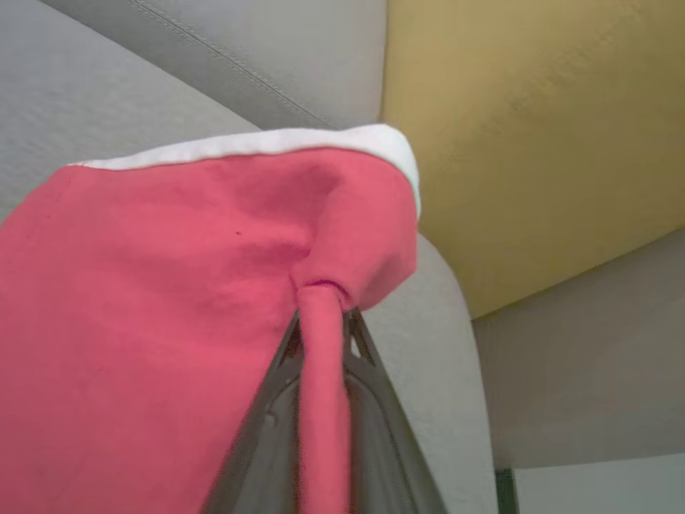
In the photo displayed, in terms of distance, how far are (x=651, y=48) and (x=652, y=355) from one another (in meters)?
0.330

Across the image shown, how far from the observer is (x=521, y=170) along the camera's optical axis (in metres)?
0.392

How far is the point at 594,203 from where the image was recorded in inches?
15.91

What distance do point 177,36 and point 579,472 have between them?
898 millimetres

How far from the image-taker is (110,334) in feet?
0.345

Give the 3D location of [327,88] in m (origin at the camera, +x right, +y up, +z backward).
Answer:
(-0.019, 0.215, -0.468)

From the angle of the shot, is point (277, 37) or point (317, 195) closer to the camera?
point (317, 195)

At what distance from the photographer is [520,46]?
1.269 ft

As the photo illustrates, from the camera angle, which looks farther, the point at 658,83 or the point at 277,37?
the point at 277,37

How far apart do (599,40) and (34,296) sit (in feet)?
1.455

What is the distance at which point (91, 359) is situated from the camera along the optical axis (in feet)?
0.340

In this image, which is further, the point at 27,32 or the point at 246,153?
the point at 27,32

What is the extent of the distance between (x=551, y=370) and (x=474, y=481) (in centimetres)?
33.7

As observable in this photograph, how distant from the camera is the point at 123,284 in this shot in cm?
11.1

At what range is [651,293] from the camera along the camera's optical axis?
0.451 metres

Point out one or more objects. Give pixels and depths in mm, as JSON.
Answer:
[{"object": "yellow backrest", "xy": [541, 143], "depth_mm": 370}]

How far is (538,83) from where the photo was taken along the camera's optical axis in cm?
35.7

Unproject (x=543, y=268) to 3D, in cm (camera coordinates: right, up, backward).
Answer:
(27.0, -1.7, -48.6)
